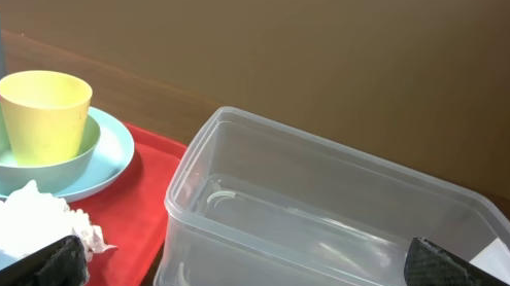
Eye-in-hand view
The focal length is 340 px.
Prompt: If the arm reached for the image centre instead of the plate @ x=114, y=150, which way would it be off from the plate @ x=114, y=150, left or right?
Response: right

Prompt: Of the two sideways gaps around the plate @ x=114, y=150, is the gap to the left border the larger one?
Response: no

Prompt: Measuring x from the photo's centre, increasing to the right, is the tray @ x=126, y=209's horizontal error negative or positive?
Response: negative

